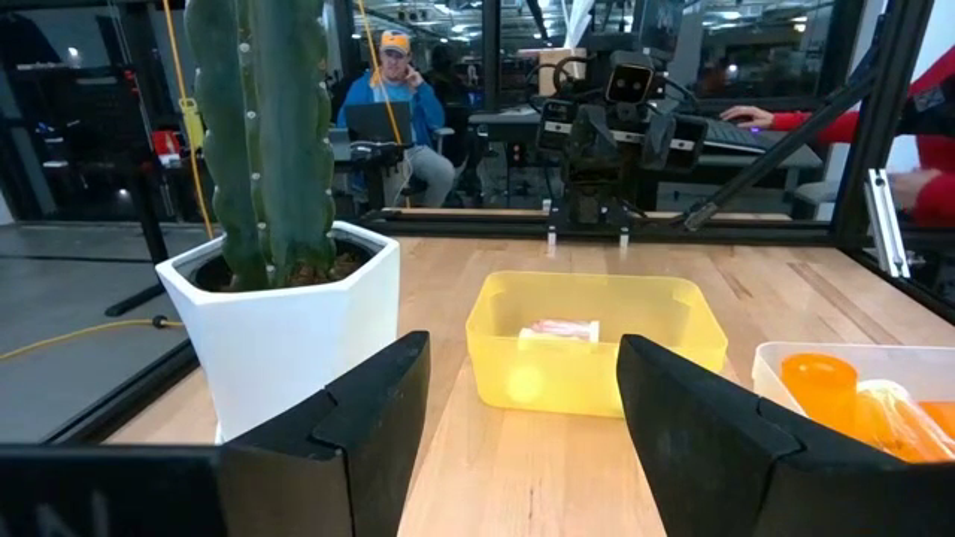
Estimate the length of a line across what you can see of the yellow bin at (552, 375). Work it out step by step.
True size: about 18.1 cm
Edges: (467, 340), (725, 349)
Size in the image = sqrt((725 - 467)^2 + (349 - 340)^2) = 258 px
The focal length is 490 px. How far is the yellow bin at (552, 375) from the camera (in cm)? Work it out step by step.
Distance = focal length * true size / size in the image = 490 * 18.1 / 258 = 34.4 cm
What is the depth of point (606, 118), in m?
0.543
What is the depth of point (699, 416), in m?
0.071
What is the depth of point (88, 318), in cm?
240.1
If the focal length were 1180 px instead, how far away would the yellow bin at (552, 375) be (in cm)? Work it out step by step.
Distance = focal length * true size / size in the image = 1180 * 18.1 / 258 = 82.8 cm
